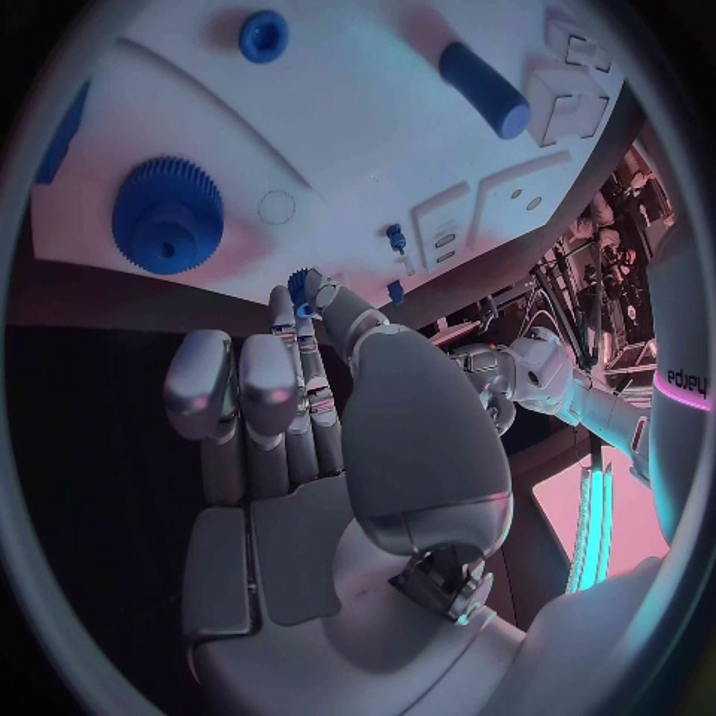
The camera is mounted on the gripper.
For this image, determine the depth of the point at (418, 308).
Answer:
Approximately 43.1 cm.
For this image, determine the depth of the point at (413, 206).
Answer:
Approximately 14.3 cm.
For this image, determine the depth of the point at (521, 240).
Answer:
Approximately 25.2 cm.
